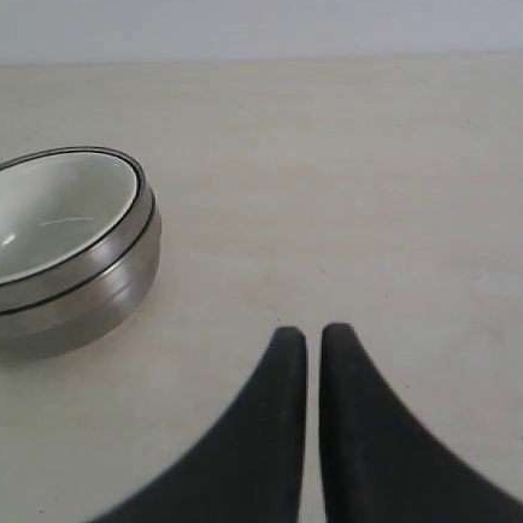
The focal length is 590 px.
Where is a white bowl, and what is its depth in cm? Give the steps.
Location: (34, 217)
Edges: (45, 151), (45, 357)
Size in the image = 357 - 151 = 206 px
Actual size ≈ 13.8 cm
Distance = focal length · actual size / size in the image = 590 · 13.8 / 206 = 39.5 cm
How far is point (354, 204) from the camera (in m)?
0.457
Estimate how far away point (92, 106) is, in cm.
66.0
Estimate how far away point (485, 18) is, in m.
0.625
